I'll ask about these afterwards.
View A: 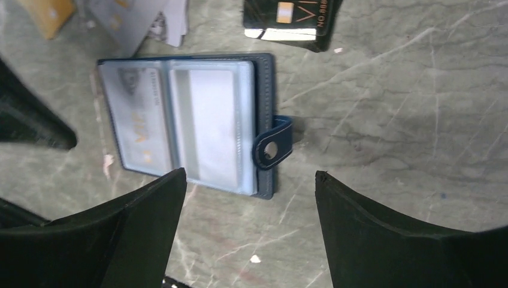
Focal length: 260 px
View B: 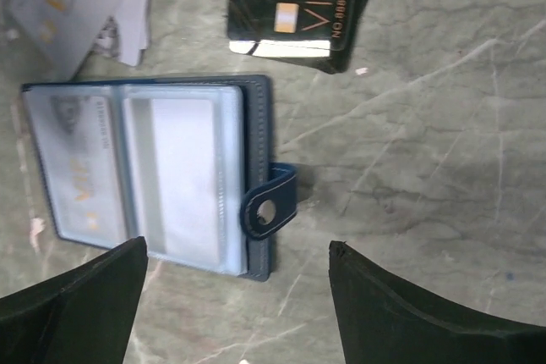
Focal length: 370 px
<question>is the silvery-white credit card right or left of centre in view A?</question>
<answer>left</answer>
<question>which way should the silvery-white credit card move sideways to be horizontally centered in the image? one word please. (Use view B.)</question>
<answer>right</answer>
